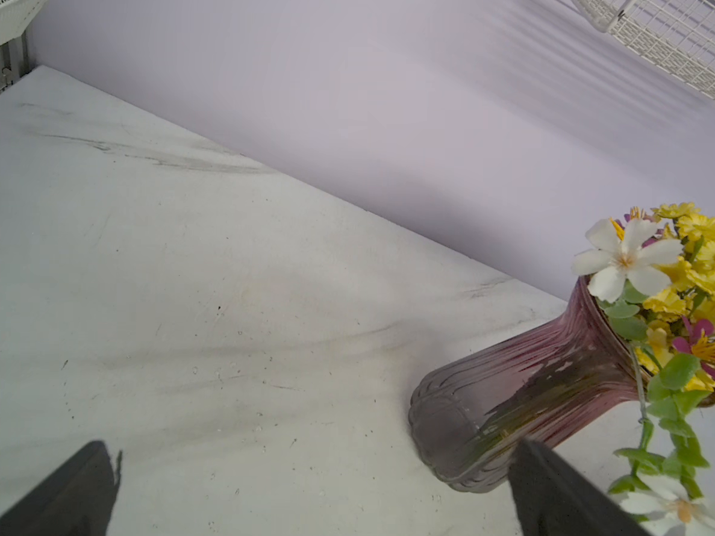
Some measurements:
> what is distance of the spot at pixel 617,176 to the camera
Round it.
0.55 metres.
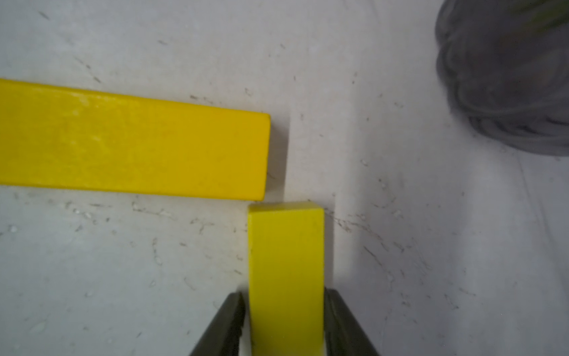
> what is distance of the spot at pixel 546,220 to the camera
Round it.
0.14 metres.
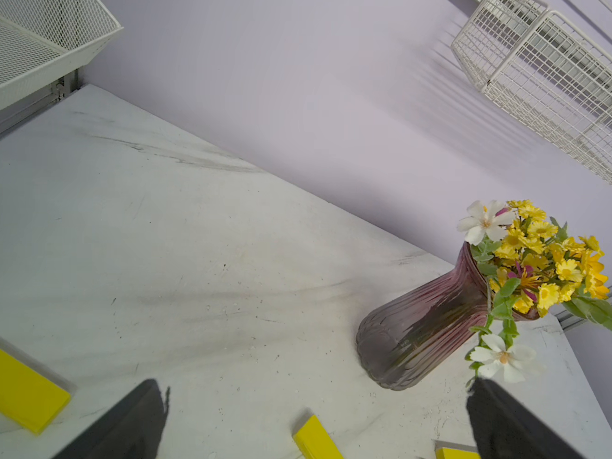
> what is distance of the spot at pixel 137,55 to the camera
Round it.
0.51 metres.
